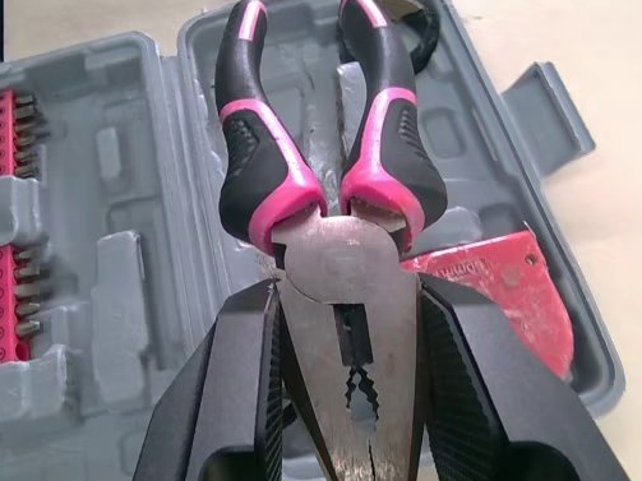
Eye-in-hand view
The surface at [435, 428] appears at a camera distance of 8.5 centimetres.
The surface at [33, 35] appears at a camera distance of 25.1 centimetres.
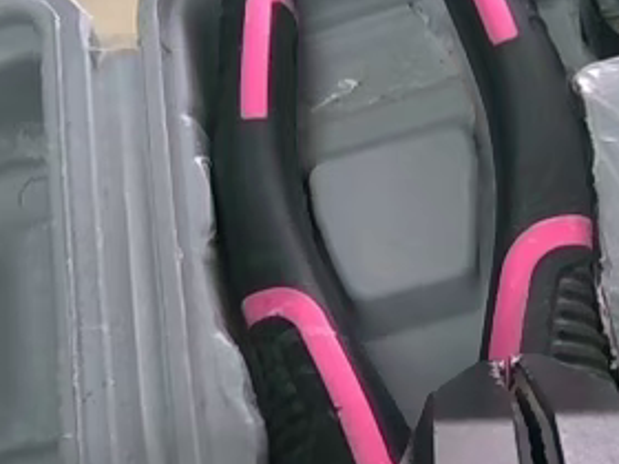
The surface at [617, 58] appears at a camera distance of 12.7 centimetres.
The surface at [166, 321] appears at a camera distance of 12.9 centimetres.
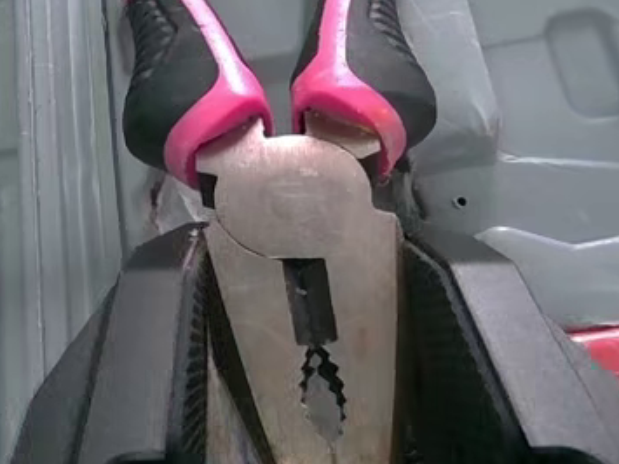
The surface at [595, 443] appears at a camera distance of 6.2 centimetres.
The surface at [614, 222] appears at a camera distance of 13.4 centimetres.
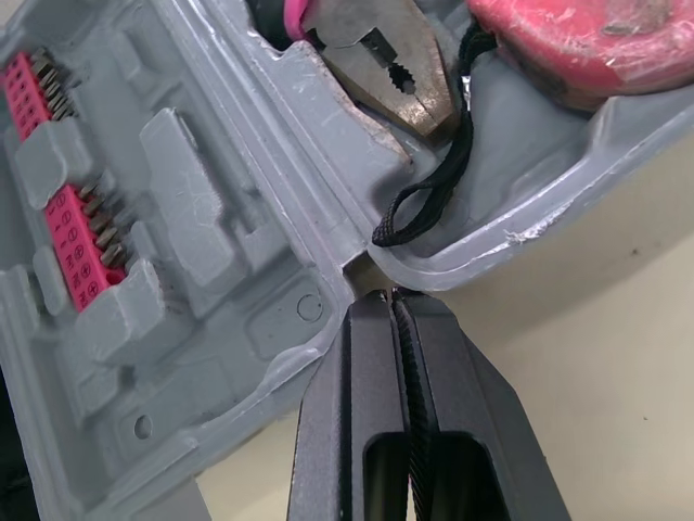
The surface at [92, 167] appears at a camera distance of 15.1 centimetres.
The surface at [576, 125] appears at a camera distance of 9.7 centimetres.
